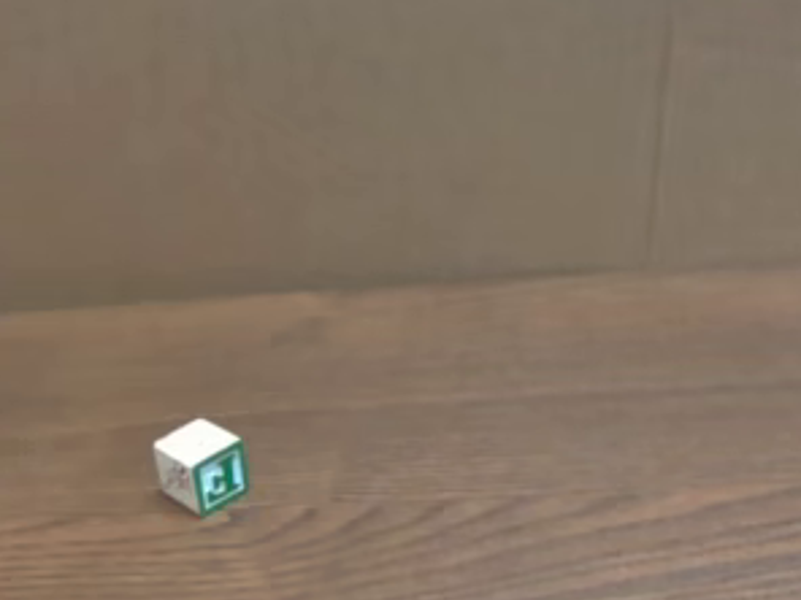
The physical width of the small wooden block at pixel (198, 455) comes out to 4.0 cm.
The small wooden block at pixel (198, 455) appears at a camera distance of 39.0 cm.
